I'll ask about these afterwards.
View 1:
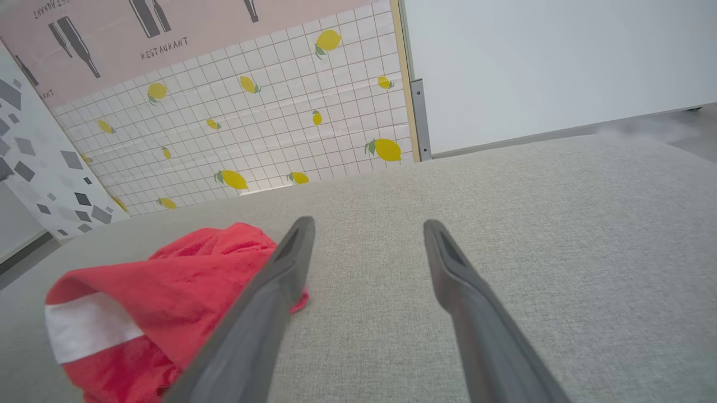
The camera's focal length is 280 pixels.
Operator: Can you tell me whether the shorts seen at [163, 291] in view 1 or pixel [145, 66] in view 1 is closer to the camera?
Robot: Of the shorts seen at [163, 291] in view 1 and pixel [145, 66] in view 1, nearest the camera position is the shorts seen at [163, 291] in view 1.
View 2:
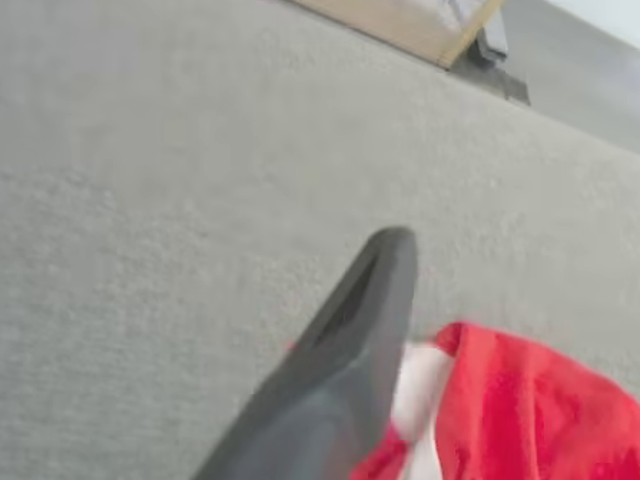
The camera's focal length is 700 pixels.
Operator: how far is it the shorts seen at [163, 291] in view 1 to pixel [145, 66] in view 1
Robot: Straight-line distance, the shorts seen at [163, 291] in view 1 to pixel [145, 66] in view 1: 99.4 centimeters.
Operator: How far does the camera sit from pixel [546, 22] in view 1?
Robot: Pixel [546, 22] in view 1 has a depth from the camera of 86.2 centimeters.
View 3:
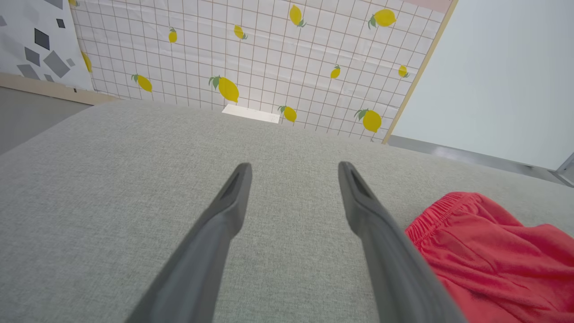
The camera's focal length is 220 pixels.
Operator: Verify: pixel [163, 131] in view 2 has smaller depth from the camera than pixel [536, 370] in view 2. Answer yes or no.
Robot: No
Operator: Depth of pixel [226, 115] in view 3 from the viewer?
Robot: The distance between the lens and pixel [226, 115] in view 3 is 39.6 centimeters.
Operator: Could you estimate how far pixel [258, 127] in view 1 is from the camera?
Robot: The range from the camera to pixel [258, 127] in view 1 is 93.6 centimeters.
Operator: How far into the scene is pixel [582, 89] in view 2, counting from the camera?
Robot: The distance between the camera and pixel [582, 89] in view 2 comes out to 118.0 centimeters.
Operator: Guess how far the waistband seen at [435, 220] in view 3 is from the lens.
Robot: The waistband seen at [435, 220] in view 3 sits 20.1 centimeters from the camera.
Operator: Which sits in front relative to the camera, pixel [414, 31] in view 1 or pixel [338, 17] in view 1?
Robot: In the depth comparison of pixel [414, 31] in view 1 and pixel [338, 17] in view 1, the closer one is pixel [338, 17] in view 1.
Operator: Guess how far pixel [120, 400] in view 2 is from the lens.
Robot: The distance from the camera to pixel [120, 400] in view 2 is 23.8 centimeters.
